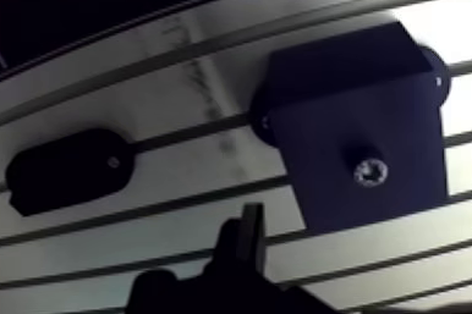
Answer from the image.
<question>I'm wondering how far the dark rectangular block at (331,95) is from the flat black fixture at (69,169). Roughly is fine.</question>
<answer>186 millimeters</answer>
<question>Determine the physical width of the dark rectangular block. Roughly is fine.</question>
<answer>75 millimeters</answer>
